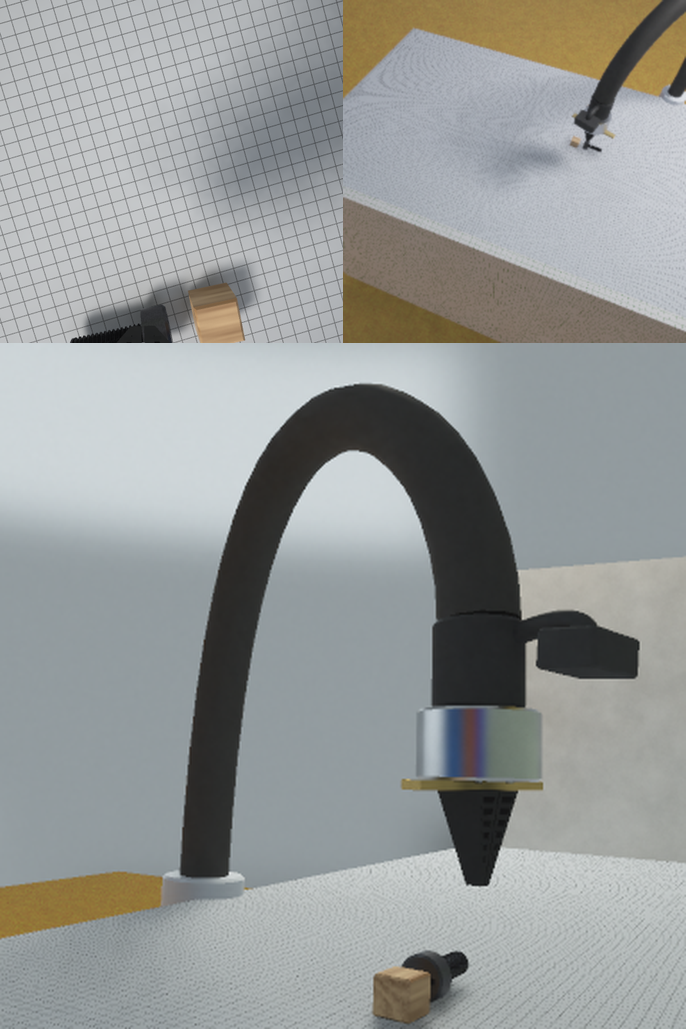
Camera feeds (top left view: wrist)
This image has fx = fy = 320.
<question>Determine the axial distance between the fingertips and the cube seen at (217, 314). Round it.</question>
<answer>2 in</answer>
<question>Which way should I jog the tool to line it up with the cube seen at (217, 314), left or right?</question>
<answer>right</answer>
